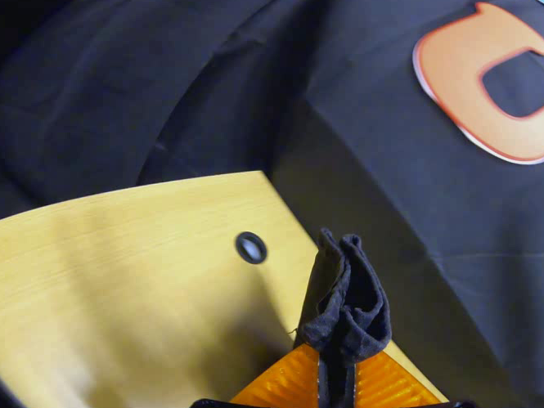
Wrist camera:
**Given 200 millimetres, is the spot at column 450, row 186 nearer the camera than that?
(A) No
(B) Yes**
A

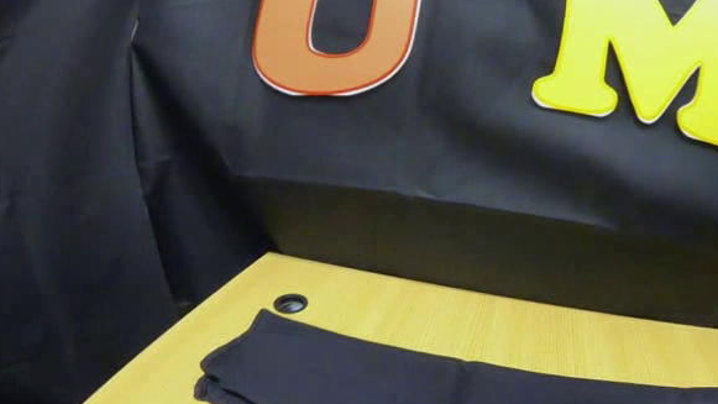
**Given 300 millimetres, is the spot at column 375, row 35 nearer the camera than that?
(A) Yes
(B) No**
B

